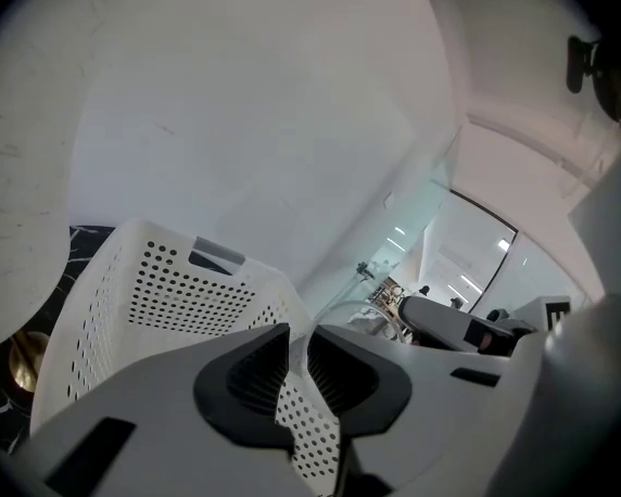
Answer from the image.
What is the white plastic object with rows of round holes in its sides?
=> It is a plastic basket.
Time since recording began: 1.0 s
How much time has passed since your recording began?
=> 1.0 s
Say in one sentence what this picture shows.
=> A gripper's jaws are in front of a white perforated plastic basket, with a pale wall behind it and a glass-panelled room off to the right.
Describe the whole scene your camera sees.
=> Your gripper, with black ribbed fingertips, points toward a white basket full of holes standing by a plain pale wall. On the left there is a dark surface with white veins and a gold-coloured round object. To the right, the view opens onto a bright area with glass panels and ceiling lights.
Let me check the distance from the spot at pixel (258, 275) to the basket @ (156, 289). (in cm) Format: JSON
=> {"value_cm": 16.5}
